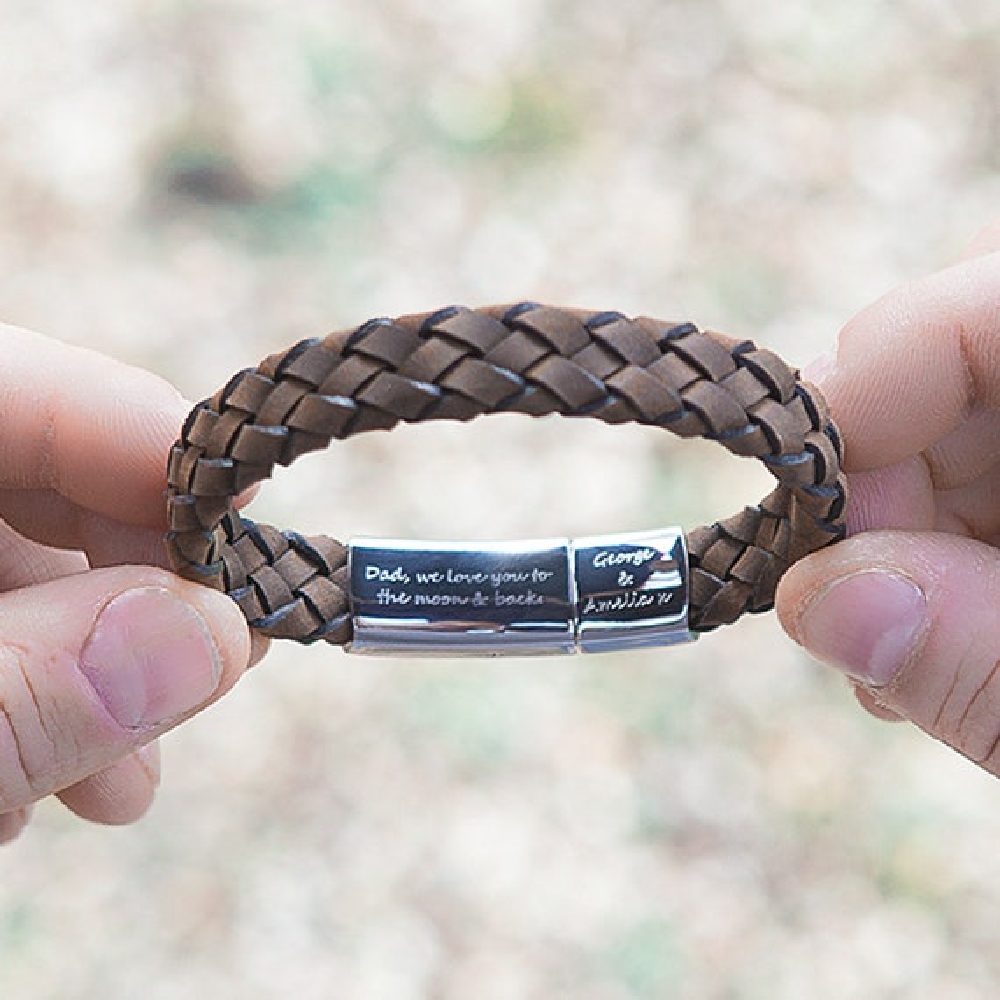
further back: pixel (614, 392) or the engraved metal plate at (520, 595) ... The engraved metal plate at (520, 595)
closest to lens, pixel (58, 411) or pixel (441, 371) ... Pixel (441, 371)
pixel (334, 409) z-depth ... 198 mm
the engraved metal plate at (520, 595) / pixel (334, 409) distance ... 42 mm
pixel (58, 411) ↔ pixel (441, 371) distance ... 67 mm
